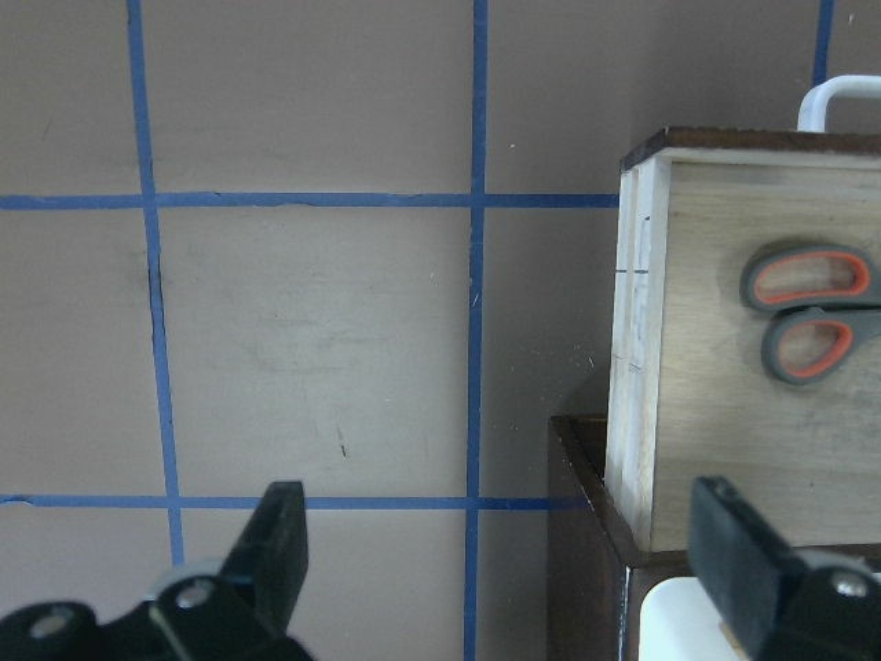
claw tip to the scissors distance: 29.5cm.
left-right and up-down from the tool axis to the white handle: Right 18.0cm, up 12.3cm.
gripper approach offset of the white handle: 19.2cm.
